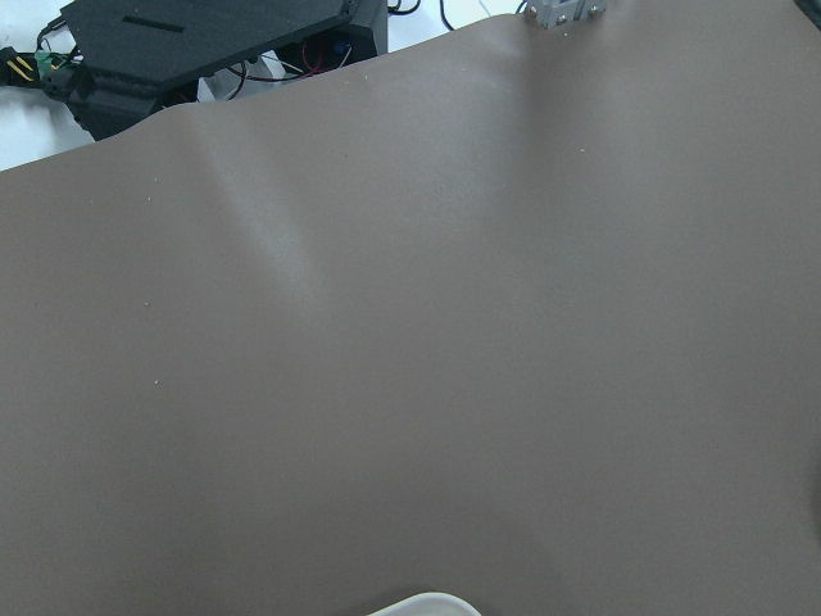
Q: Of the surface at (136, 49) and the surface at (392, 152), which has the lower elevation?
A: the surface at (392, 152)
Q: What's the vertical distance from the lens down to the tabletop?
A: about 37.5 centimeters
